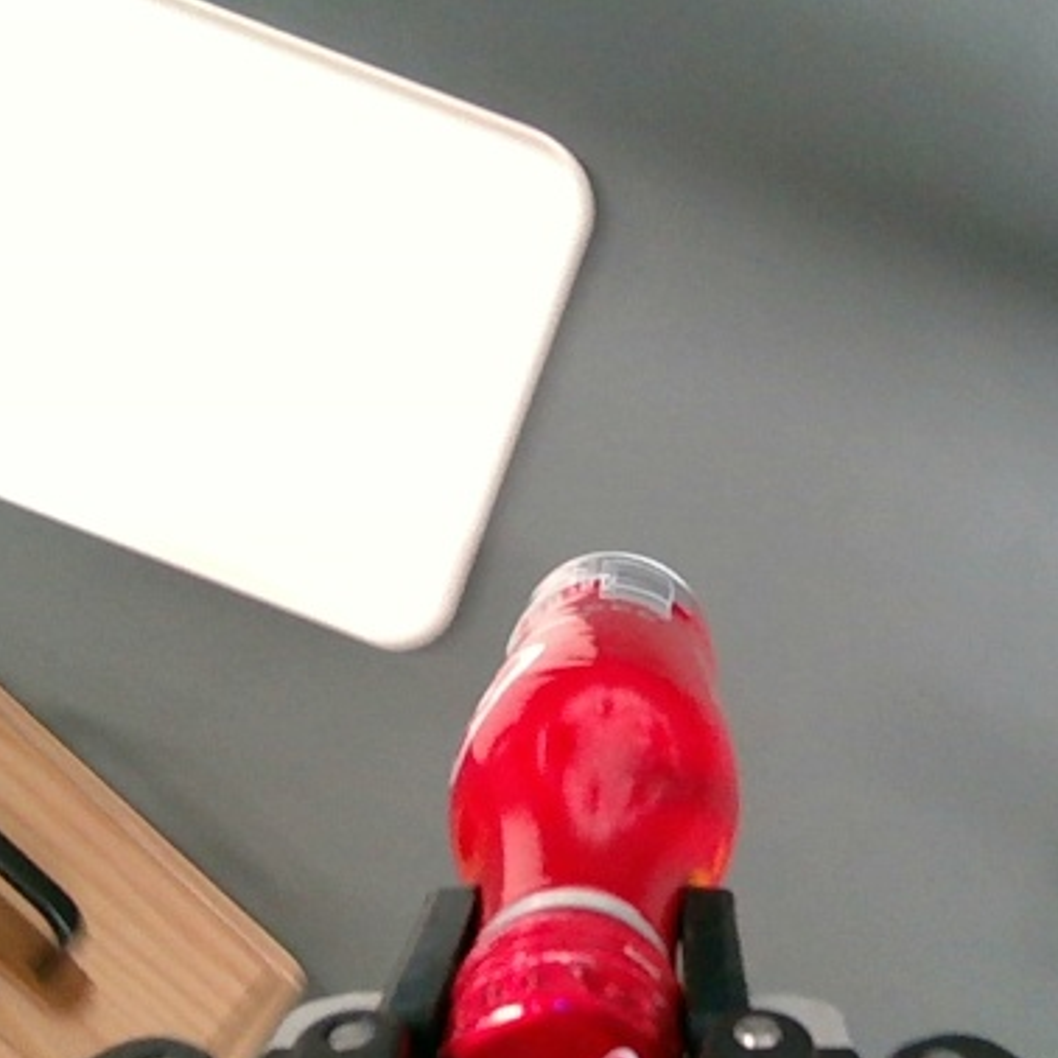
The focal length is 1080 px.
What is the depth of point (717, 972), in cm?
12.4
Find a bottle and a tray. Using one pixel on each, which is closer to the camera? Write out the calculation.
Bottle: at (591, 751), depth: about 15.4 cm
Tray: at (149, 272), depth: about 53.7 cm
Comparison: 15.4 < 53.7
Closer to the camera: bottle
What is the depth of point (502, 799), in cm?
15.3
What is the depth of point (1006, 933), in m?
0.568
